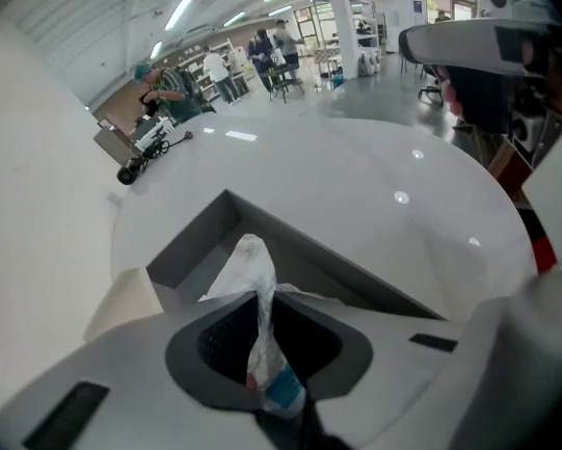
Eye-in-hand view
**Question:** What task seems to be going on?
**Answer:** A gripper seems to be moving a white packet into or out of a grey box.

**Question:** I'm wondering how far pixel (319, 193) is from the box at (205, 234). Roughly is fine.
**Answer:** 151 mm

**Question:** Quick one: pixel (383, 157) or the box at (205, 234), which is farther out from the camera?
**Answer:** pixel (383, 157)

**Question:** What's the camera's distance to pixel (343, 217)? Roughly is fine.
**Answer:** 176 mm

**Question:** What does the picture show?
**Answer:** A gripper holds a crinkly white packet over an open grey box on a glossy white table, with people standing in a bright workroom behind.

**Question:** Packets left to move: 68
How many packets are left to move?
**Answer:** 68 packets

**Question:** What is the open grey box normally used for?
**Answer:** It is normally used for holding or storing items.

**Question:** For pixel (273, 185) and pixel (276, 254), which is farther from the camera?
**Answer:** pixel (273, 185)

